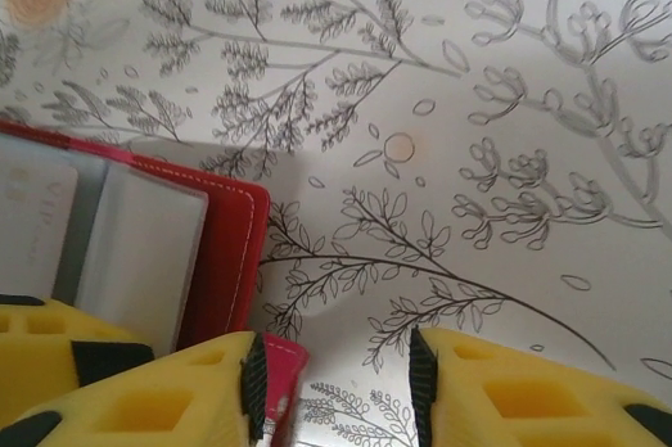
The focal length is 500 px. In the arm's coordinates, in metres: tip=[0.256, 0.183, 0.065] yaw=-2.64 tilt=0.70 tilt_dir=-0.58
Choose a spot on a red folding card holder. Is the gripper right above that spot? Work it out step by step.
Red folding card holder: pixel (221, 287)
Where the gripper would land: (406, 314)
Error right in the picture: about -0.049 m
Error up in the picture: about 0.009 m
Picture right, in the arm's axes = (cos(yaw), sin(yaw)) = (cos(-2.64), sin(-2.64)) = (-0.877, -0.481)
Picture up, in the arm's axes = (-sin(yaw), cos(yaw)) = (0.481, -0.877)
Move = error right * picture right + error up * picture up = -0.049 * (-0.877, -0.481) + 0.009 * (0.481, -0.877) = (0.047, 0.016) m
New position = tip + move = (0.256, 0.183) + (0.047, 0.016) = (0.303, 0.199) m
Length of the move = sqrt(0.047^2 + 0.016^2) = 0.050 m
Lined up (within 0.02 m)? 0.050 >= 0.02, so no
